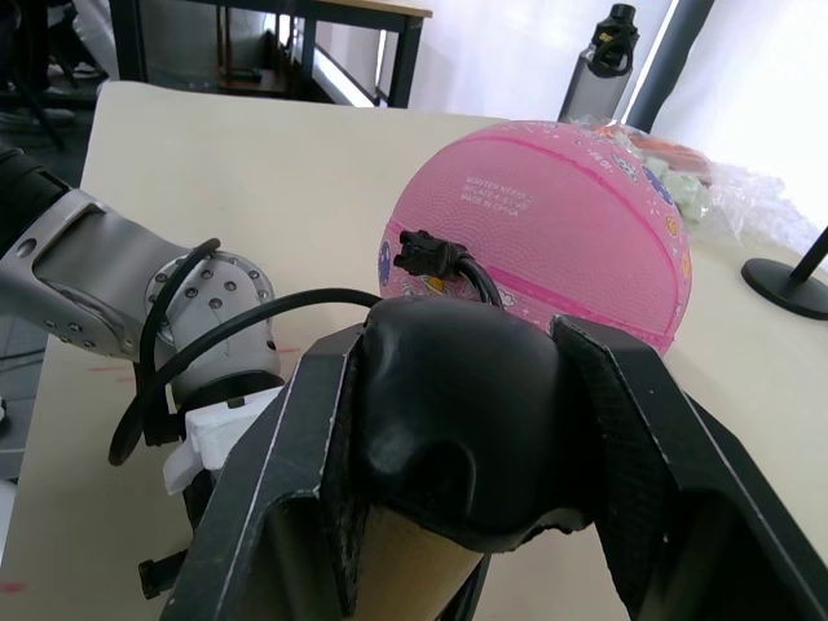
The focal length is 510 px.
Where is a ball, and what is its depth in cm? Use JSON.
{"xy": [571, 223], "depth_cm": 23.0}
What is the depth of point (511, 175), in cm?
24.1
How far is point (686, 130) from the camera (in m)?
0.93
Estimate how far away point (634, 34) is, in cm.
75.3
